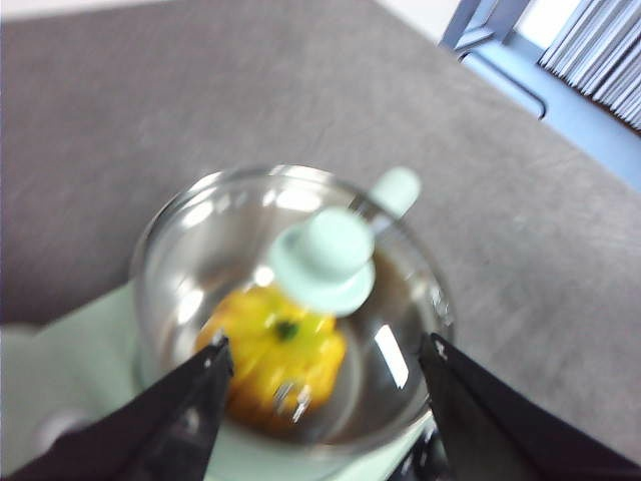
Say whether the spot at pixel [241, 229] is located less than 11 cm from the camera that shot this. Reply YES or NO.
NO
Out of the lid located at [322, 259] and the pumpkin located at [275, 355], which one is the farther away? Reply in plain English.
Between the pumpkin located at [275, 355] and the lid located at [322, 259], the one that lies farther from the camera is the pumpkin.
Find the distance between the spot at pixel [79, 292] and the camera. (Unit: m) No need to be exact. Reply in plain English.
Along the camera's viewing axis, the spot at pixel [79, 292] is 0.33 m out.
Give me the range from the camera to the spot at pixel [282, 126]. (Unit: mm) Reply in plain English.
From the viewpoint of this photo, the spot at pixel [282, 126] is 519 mm away.
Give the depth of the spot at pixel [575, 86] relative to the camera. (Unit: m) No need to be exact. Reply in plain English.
In this image, the depth of the spot at pixel [575, 86] is roughly 2.94 m.
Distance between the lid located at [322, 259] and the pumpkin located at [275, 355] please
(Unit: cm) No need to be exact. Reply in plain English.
The segment joining the lid located at [322, 259] and the pumpkin located at [275, 355] has a length of 8 cm.
